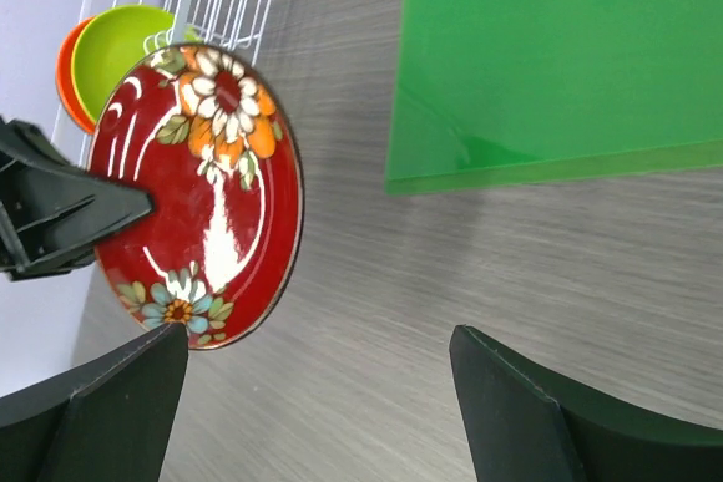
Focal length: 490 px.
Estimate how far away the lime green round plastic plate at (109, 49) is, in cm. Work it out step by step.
Physical size ≈ 11.8 cm
Edge pixels: (77, 92), (145, 6)
Apparent size = sqrt((145 - 77)^2 + (92 - 6)^2) = 110 px
Depth = focal length * physical size / apparent size = 490 * 11.8 / 110 = 52.6 cm
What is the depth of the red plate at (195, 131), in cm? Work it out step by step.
Physical size ≈ 15.2 cm
Edge pixels: (183, 45), (212, 346)
Apparent size = sqrt((212 - 183)^2 + (346 - 45)^2) = 302 px
Depth = focal length * physical size / apparent size = 490 * 15.2 / 302 = 24.7 cm
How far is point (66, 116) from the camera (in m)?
0.715
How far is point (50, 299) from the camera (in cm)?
76.8
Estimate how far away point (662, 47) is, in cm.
24.4
